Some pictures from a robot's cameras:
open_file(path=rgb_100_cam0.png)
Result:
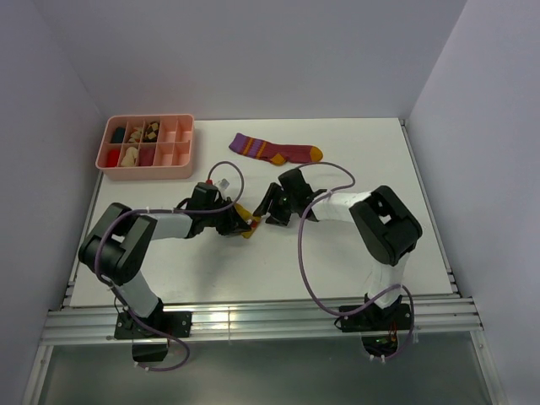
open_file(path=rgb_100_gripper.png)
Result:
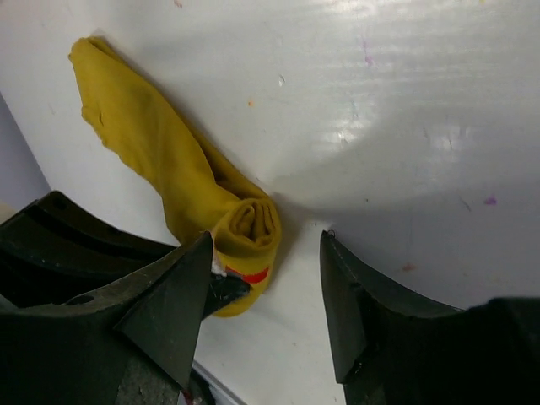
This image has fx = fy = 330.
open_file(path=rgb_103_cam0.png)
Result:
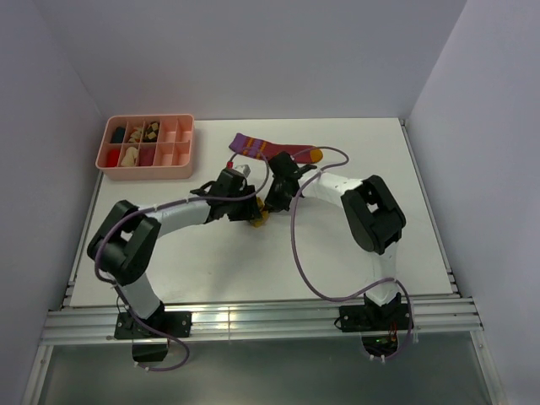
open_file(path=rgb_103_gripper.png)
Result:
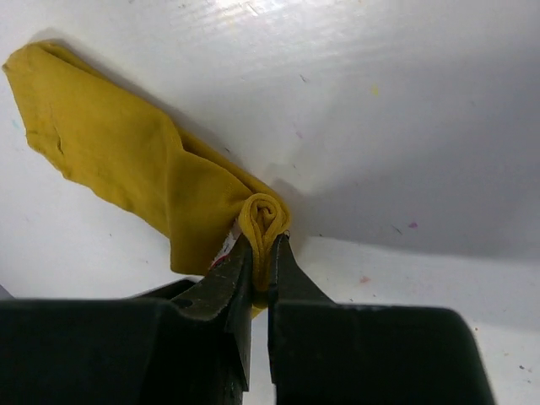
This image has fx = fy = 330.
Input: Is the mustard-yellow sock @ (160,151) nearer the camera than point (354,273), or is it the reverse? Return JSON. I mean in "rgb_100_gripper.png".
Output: {"result": "point (354,273)"}
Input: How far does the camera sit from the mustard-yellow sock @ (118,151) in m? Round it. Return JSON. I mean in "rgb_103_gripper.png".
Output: {"result_m": 0.16}
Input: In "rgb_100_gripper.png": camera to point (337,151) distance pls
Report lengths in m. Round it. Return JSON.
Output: {"result_m": 0.12}
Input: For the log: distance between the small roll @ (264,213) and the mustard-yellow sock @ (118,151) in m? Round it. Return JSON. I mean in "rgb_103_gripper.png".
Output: {"result_m": 0.08}
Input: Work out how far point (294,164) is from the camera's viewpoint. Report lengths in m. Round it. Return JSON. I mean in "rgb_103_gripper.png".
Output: {"result_m": 0.13}
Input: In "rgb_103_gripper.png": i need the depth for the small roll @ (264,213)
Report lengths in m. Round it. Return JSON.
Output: {"result_m": 0.14}
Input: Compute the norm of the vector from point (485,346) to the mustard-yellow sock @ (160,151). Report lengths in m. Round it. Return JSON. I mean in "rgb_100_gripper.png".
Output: {"result_m": 0.17}
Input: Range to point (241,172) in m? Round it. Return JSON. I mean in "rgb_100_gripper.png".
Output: {"result_m": 0.17}
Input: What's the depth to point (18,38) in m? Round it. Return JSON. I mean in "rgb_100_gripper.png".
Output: {"result_m": 0.31}
